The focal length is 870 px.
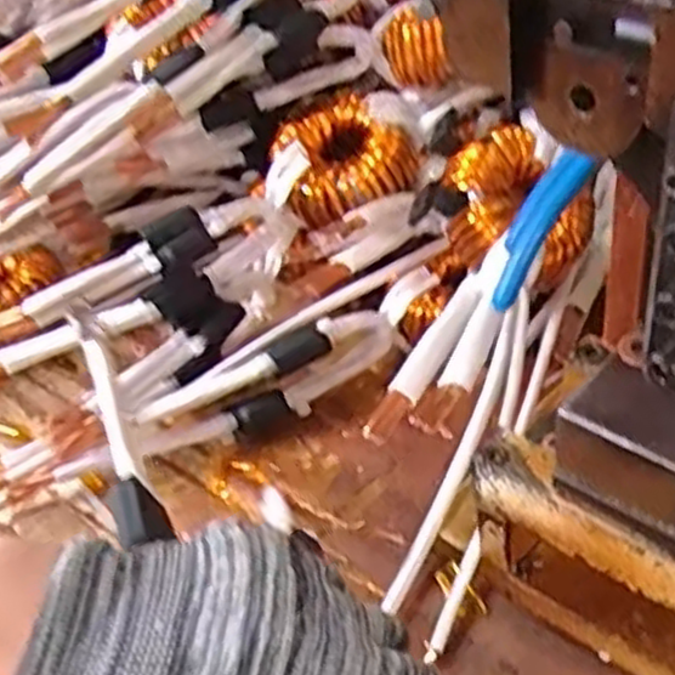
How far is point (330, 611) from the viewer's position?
0.809ft

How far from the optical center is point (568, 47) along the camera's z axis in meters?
0.257

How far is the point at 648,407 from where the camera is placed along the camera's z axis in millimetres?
279

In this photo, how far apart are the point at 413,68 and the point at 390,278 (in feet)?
0.405

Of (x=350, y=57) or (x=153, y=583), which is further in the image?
(x=350, y=57)

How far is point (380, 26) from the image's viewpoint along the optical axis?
0.513 meters

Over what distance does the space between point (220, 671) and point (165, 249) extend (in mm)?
284

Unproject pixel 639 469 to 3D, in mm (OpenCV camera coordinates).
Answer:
(99, 43, 274)

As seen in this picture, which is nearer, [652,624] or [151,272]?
[652,624]

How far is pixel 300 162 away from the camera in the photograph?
49.5cm

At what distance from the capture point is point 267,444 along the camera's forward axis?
46.8 cm

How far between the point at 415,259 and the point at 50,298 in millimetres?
190

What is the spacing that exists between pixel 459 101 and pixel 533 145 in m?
0.066

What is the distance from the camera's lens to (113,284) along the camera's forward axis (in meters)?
0.464

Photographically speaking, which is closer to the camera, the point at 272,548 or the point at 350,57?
the point at 272,548

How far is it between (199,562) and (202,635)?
0.98 inches

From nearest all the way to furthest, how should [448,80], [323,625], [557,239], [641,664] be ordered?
[323,625] → [641,664] → [557,239] → [448,80]

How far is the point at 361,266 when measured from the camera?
0.479 metres

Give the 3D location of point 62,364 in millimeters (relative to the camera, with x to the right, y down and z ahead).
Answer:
(-158, 18, 536)

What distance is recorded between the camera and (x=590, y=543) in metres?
0.305

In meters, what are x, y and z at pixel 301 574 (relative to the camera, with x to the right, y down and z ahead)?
(-0.010, 0.070, 0.252)

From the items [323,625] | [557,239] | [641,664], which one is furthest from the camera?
[557,239]

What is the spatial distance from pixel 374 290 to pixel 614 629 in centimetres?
23.0
